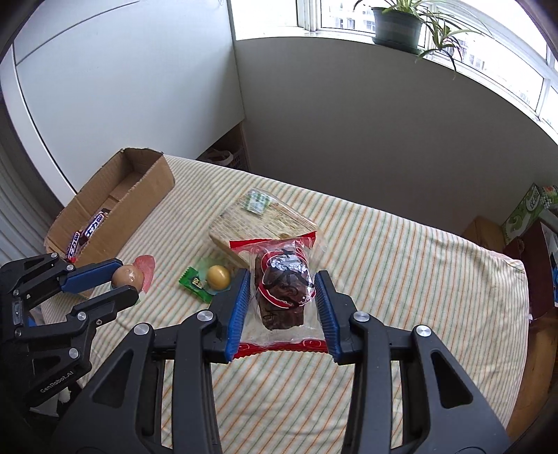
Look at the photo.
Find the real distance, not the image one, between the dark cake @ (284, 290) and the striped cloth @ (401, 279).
approx. 7.1 inches
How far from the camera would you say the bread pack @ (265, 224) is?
approx. 8.9 inches
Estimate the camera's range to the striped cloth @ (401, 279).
approx. 8.3 inches
